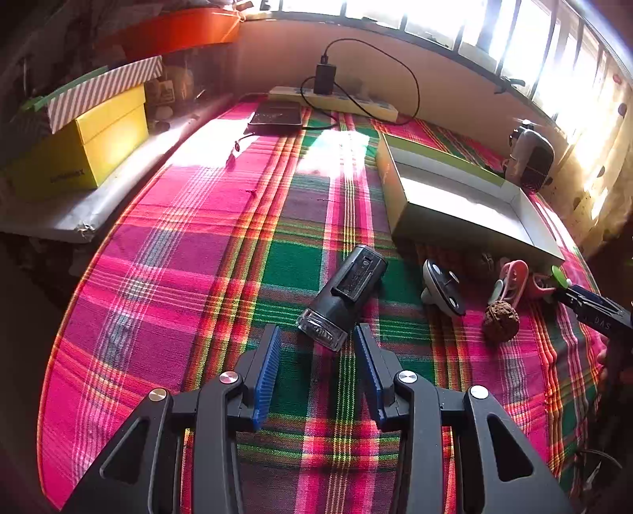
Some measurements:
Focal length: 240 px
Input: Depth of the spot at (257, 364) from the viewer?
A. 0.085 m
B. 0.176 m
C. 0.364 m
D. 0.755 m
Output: A.
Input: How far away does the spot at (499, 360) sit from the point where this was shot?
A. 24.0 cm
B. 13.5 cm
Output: B.
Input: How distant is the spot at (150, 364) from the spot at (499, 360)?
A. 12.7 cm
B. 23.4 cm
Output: B.
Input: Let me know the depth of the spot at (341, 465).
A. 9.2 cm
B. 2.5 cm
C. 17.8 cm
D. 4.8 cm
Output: A.
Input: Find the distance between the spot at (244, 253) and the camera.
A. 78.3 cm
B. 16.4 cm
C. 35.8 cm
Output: B.
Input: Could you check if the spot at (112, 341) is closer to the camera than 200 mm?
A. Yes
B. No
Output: A.
